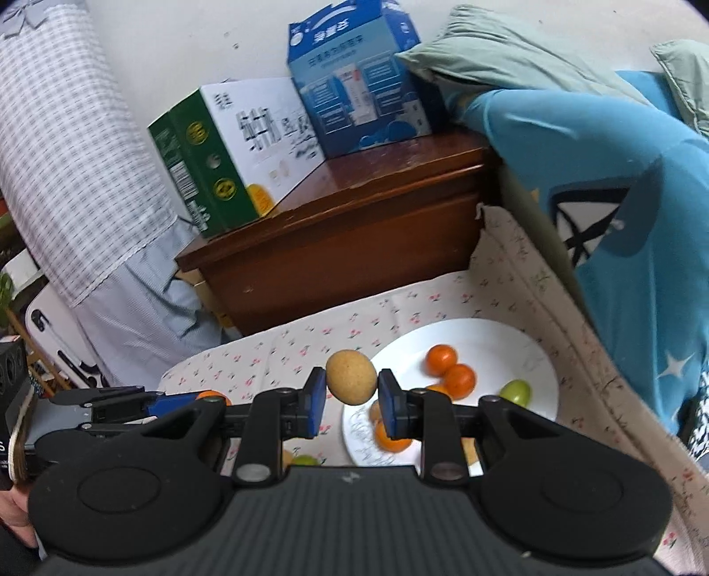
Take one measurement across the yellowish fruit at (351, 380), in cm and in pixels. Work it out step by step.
True span ≈ 2.5 cm
Edges: (351, 350), (351, 405)
Span in the image = 405 - 350 = 55 px
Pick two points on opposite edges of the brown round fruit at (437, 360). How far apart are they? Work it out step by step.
True span ≈ 3.4 cm
Edges: (426, 370), (452, 348)
Span in the image = sqrt((452 - 426)^2 + (370 - 348)^2) = 34 px
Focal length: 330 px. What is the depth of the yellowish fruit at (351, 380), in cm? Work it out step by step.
Distance from the camera = focal length * true span / span in the image = 330 * 2.5 / 55 = 15.0 cm
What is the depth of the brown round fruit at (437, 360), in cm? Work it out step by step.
Distance from the camera = focal length * true span / span in the image = 330 * 3.4 / 34 = 33.0 cm
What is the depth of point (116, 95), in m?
0.577
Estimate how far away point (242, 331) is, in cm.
56.6
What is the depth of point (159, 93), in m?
0.669
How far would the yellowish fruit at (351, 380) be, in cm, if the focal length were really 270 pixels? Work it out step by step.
Distance from the camera = focal length * true span / span in the image = 270 * 2.5 / 55 = 12.3 cm
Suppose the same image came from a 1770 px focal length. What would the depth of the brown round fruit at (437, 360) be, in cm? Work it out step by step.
Distance from the camera = focal length * true span / span in the image = 1770 * 3.4 / 34 = 177.0 cm
